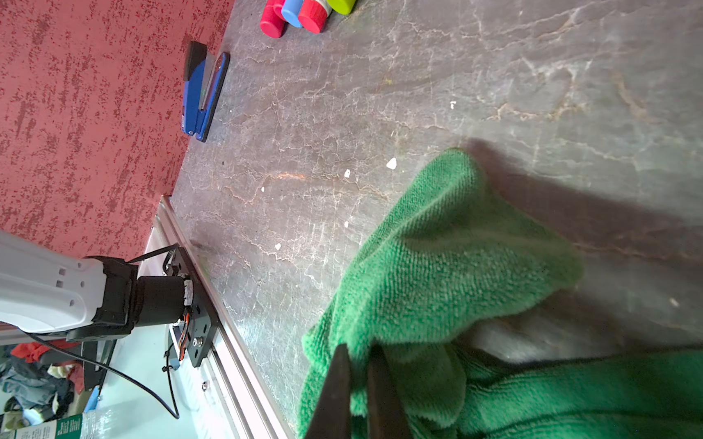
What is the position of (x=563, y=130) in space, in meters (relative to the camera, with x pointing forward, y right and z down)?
(0.145, 0.116, -0.045)

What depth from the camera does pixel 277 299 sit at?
294mm

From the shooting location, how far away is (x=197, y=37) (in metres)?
0.565

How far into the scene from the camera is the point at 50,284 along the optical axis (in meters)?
0.267

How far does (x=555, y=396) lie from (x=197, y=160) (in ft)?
1.904

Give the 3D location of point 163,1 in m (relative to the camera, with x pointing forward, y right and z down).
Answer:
(0.511, -0.354, -0.383)

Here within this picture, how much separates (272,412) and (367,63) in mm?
322

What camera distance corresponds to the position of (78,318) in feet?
0.918

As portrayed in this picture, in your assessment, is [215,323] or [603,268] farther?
[215,323]

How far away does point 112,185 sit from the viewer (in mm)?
577

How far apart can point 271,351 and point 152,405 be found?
0.342 m

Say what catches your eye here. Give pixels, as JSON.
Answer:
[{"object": "green cloth", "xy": [460, 263]}]

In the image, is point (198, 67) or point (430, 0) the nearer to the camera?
point (430, 0)

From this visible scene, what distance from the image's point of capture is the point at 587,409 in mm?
117

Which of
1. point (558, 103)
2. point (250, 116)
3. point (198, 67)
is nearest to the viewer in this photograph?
point (558, 103)

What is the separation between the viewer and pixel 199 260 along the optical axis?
44.5 cm

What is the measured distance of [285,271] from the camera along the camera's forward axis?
11.47 inches

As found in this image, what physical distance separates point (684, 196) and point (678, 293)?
38 mm
